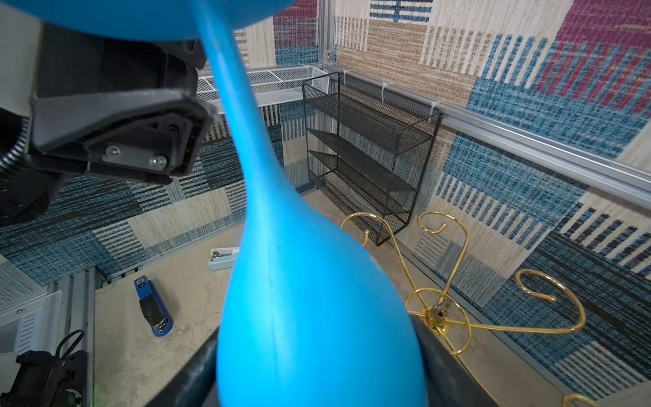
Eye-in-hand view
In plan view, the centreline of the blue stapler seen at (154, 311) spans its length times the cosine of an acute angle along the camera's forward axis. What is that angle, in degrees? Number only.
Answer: 47
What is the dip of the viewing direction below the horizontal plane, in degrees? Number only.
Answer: 40
